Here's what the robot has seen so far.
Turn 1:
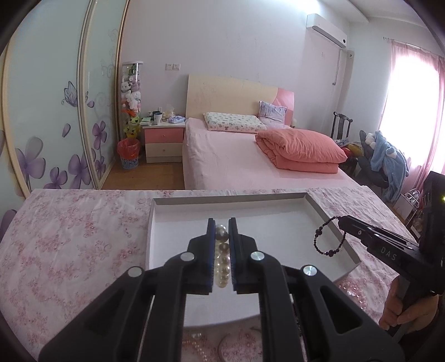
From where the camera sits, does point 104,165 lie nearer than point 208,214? no
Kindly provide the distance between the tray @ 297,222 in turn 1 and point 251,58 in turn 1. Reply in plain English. approx 2.20 m
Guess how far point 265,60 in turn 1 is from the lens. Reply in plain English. I'd estimate 1.78 m.
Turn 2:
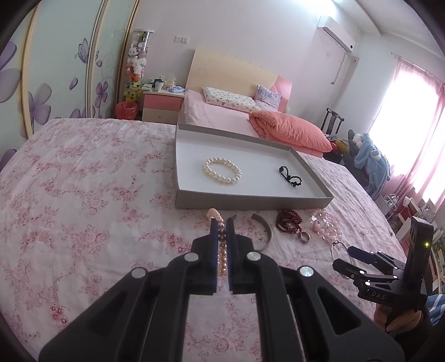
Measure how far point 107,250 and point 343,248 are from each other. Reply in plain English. Close to 0.39 m.
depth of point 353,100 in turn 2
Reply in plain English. Close to 2.10 m.
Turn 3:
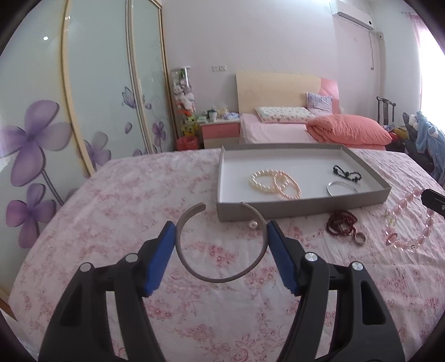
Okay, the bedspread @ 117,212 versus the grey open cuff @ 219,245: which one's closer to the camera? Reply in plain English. Going with the grey open cuff.
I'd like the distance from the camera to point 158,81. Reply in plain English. About 1.64 m.
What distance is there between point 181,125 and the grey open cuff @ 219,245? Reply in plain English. Around 2.09 m, point to point.
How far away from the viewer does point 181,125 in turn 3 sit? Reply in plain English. I'd estimate 2.07 m.
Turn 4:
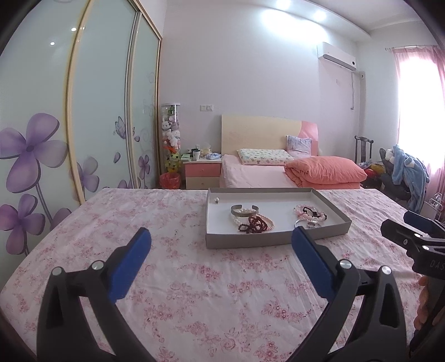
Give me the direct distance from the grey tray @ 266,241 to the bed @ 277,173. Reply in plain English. Best guess: 1.50 m.
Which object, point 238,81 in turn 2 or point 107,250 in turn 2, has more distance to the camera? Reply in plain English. Point 238,81 in turn 2 is farther.
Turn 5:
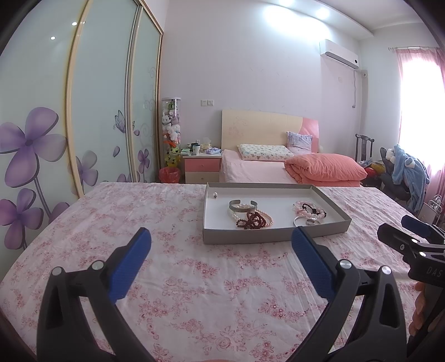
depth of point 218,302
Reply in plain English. Maybe 0.18 m.
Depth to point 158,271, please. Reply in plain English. Roughly 0.22 m.
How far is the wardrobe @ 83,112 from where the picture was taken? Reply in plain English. I'd estimate 0.72 m.
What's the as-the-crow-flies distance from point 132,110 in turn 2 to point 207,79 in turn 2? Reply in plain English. Straight line: 0.99 m.
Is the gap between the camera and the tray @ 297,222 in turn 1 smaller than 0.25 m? no
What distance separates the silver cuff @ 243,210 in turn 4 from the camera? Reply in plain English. The silver cuff @ 243,210 in turn 4 sits about 0.41 m away.
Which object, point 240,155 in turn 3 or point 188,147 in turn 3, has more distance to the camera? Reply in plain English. I think point 188,147 in turn 3.
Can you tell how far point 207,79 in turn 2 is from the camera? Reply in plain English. It's about 1.86 m away.
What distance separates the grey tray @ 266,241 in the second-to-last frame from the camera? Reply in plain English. That's 0.29 m.
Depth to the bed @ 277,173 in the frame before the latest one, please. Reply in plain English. The camera is 1.69 m from the bed @ 277,173 in the frame before the latest one.
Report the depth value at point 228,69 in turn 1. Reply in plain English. The camera is 1.79 m from point 228,69 in turn 1.
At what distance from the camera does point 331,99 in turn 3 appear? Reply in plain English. I'd estimate 1.81 m.
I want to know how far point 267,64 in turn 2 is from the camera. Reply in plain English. Approximately 1.91 m.
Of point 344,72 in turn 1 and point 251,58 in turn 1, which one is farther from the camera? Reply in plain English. Point 344,72 in turn 1, it's more distant.
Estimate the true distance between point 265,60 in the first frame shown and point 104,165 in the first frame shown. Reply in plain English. I'd say 2.32 m.
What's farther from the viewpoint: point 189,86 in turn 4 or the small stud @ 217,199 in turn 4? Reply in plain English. That's point 189,86 in turn 4.
